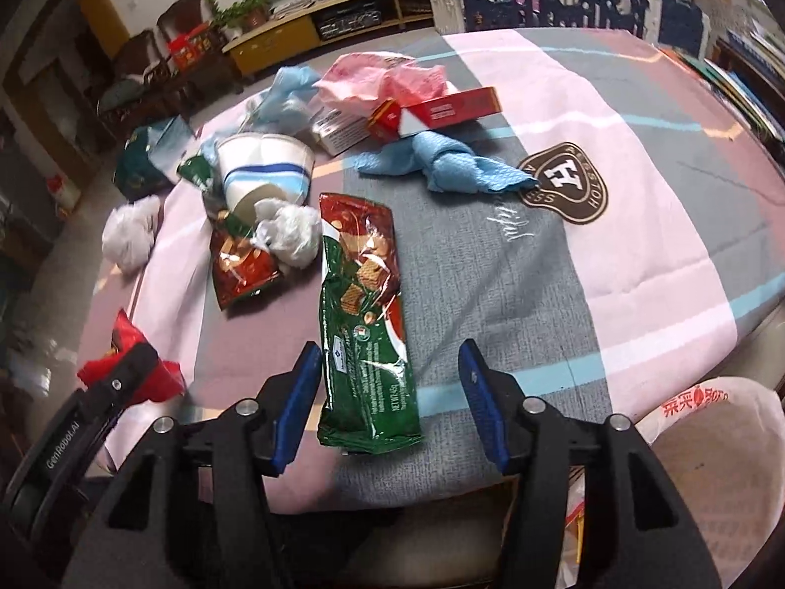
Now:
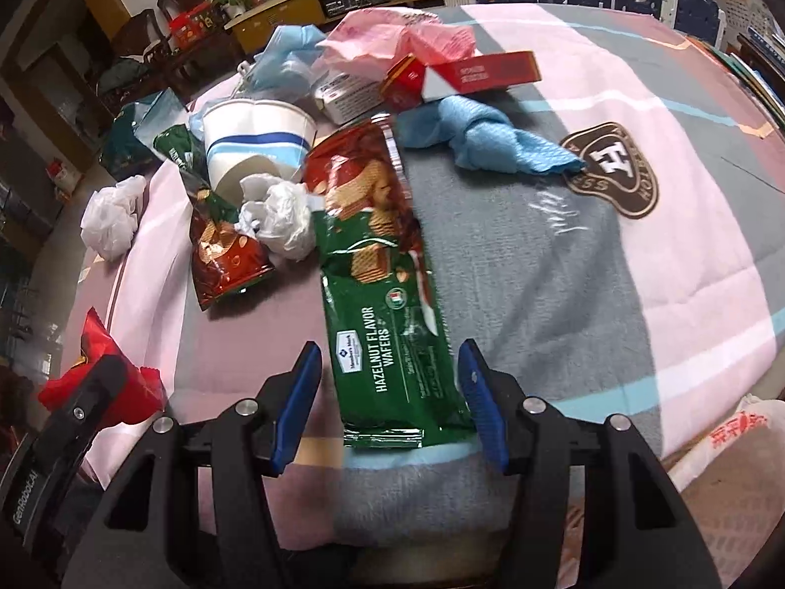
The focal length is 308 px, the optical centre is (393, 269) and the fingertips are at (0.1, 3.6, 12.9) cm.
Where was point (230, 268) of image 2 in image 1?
[246, 274]
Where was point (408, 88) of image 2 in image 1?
[387, 127]
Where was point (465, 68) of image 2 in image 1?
[435, 107]
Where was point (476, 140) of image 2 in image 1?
[441, 168]
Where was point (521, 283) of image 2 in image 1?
[478, 280]
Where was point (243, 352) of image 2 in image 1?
[256, 345]
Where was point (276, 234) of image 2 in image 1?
[285, 247]
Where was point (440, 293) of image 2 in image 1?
[412, 290]
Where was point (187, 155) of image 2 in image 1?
[208, 182]
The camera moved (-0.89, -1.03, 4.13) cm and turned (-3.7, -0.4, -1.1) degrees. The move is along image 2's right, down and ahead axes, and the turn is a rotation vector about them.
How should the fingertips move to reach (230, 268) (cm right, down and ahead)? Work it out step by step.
Match in image 1: (246, 274)
Lens distortion: too large to triangulate
Depth ~ 15.4 cm
Right of the camera ~ -9.1 cm
Down from the camera ~ 0.0 cm
From the fingertips = (right, down, depth) - fingertips = (-9.1, 0.0, 15.4) - (0.1, 3.6, 12.9) = (-9.2, -3.6, 2.5) cm
Between the fingers? no
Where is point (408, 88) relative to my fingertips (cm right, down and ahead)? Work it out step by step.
Match in image 1: (387, 127)
Lens distortion: too large to triangulate
Depth ~ 15.5 cm
Right of the camera ~ 0.8 cm
Down from the camera ~ -10.4 cm
From the fingertips = (right, down, depth) - fingertips = (0.8, -10.4, 15.5) - (0.1, 3.6, 12.9) = (0.7, -14.0, 2.6) cm
Between the fingers? no
